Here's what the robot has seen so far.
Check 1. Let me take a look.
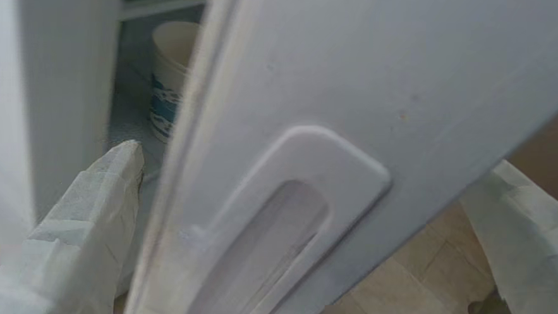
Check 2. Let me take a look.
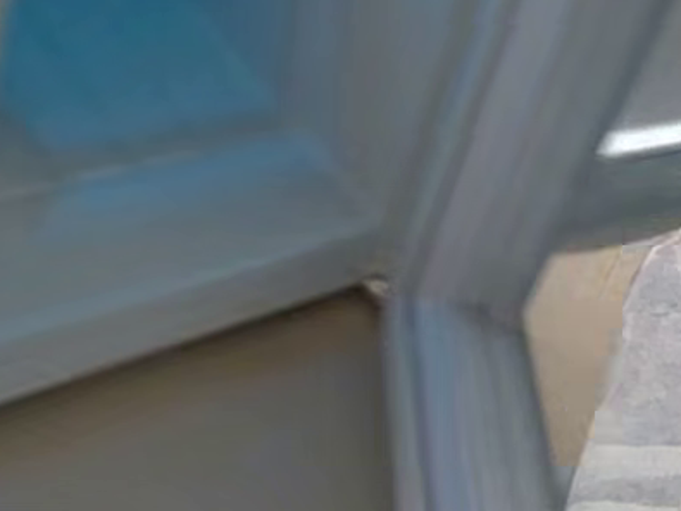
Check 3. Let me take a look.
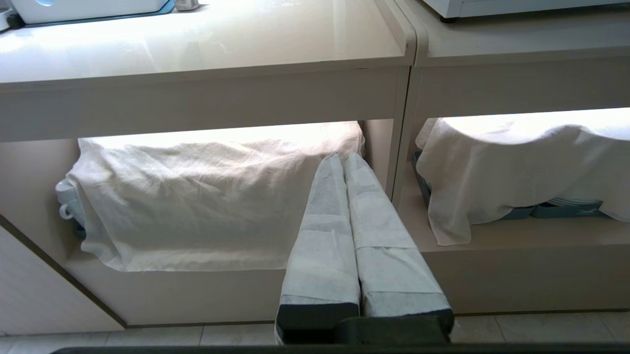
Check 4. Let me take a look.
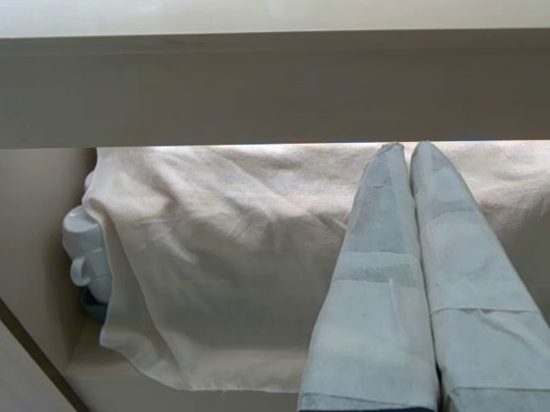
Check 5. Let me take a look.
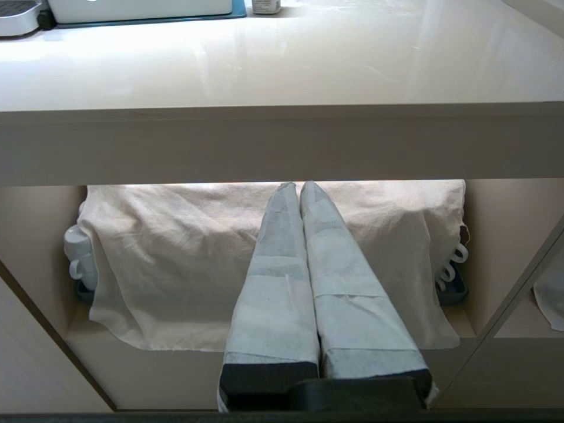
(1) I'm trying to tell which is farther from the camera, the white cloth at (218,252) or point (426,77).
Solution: the white cloth at (218,252)
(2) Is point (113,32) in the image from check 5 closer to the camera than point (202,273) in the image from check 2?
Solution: nope
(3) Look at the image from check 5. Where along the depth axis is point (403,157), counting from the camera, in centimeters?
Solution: approx. 45 cm
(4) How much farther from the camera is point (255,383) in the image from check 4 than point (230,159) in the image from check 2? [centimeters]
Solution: 24 cm
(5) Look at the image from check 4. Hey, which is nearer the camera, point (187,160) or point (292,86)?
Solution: point (292,86)
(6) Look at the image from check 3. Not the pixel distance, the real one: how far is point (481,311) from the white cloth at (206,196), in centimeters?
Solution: approx. 93 cm
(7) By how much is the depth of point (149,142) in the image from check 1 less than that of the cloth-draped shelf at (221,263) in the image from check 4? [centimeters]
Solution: 36 cm
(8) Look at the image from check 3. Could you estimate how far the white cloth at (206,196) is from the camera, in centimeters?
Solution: approx. 79 cm
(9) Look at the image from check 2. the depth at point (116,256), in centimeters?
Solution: approx. 48 cm
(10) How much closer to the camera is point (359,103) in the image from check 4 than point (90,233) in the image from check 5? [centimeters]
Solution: 27 cm
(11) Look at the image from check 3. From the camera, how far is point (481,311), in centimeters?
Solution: approx. 105 cm
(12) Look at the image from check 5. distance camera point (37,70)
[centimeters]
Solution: approx. 48 cm
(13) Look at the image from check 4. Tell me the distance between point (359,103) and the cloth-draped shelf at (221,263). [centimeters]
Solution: approx. 39 cm
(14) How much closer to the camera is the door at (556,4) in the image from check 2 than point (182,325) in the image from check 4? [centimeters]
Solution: 42 cm
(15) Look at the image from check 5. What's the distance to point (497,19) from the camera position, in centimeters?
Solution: approx. 60 cm
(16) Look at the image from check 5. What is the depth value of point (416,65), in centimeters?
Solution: approx. 47 cm
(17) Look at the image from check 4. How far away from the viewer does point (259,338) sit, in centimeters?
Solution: approx. 79 cm
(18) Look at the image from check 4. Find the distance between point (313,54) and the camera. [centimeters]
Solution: approx. 41 cm
